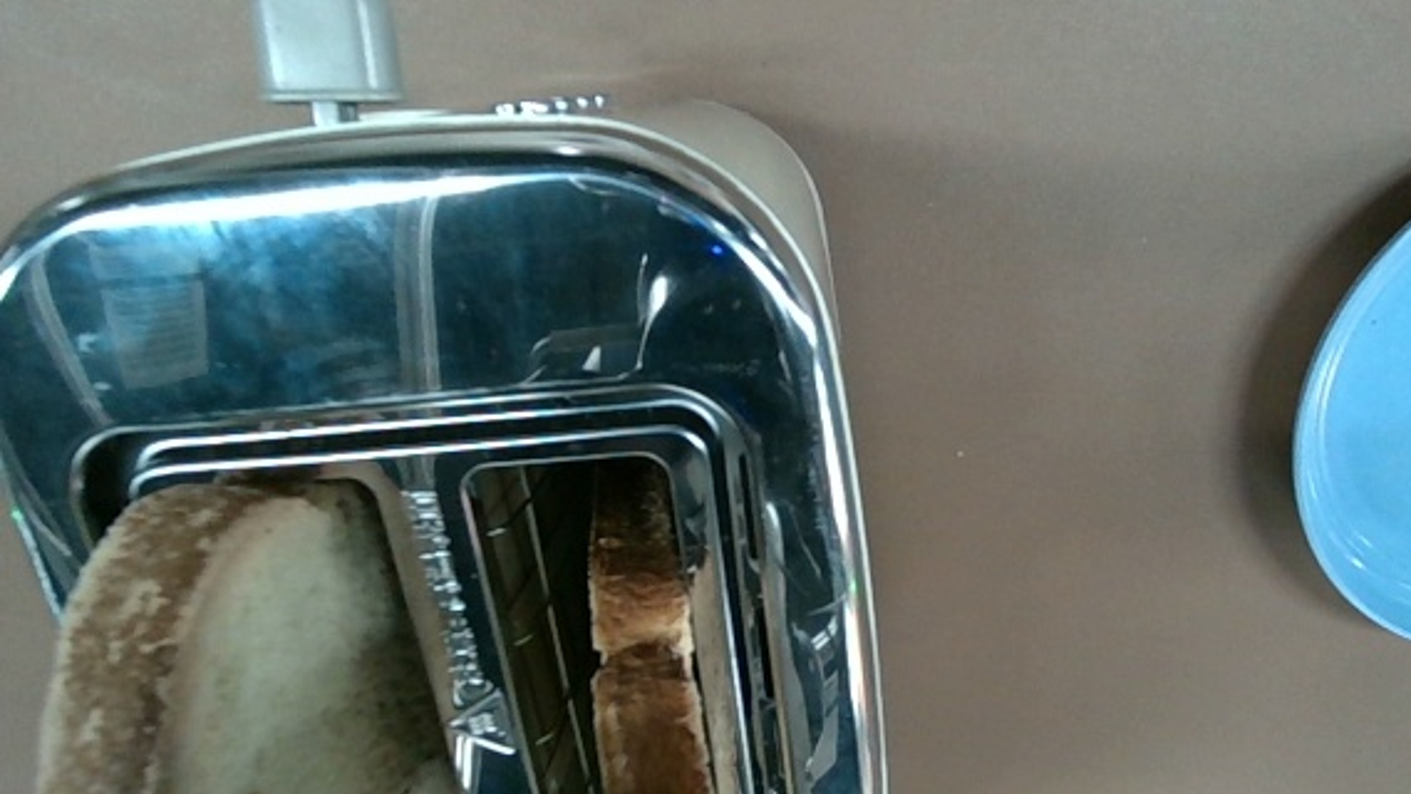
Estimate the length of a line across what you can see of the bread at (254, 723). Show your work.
Actual span ≈ 6.4 cm
Endpoints: (38, 789), (422, 672)
Span in pixels = sqrt((422 - 38)^2 + (789 - 672)^2) = 401 px
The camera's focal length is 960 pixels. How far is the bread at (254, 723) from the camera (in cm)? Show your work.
Depth = focal length * actual span / span in pixels = 960 * 6.4 / 401 = 15.3 cm
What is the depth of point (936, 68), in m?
0.311
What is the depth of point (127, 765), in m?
0.135
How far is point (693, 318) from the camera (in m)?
0.156
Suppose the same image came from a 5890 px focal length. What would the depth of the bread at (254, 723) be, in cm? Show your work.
Depth = focal length * actual span / span in pixels = 5890 * 6.4 / 401 = 94.0 cm
